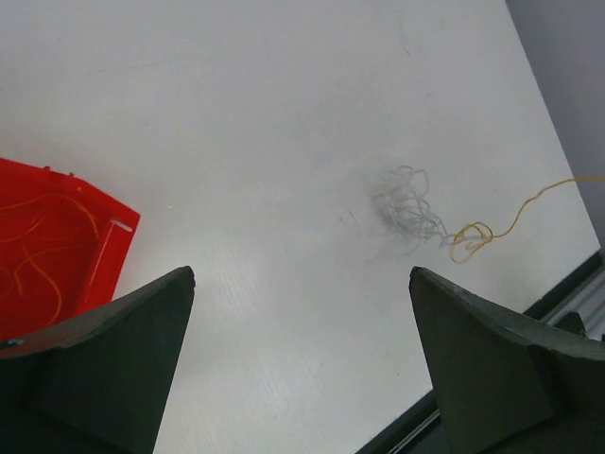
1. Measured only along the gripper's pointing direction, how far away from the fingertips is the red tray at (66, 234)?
106 millimeters
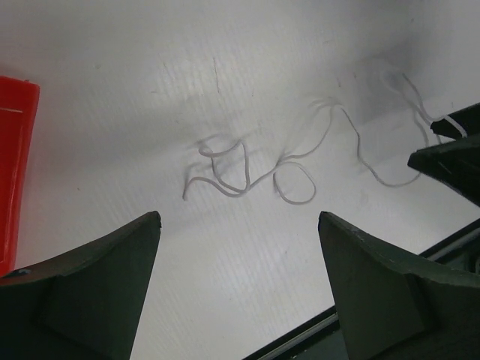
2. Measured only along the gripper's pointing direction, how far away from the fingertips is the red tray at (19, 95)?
46 millimeters
